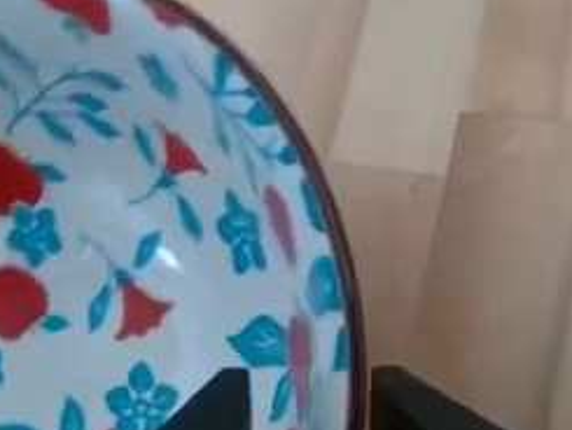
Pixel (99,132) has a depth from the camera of 132 mm.
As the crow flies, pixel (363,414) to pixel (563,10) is 95 mm.
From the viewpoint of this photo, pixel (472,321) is 131 mm away.
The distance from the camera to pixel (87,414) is 140 mm.
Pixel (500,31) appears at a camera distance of 143 mm.
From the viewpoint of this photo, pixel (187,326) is 136 mm away.
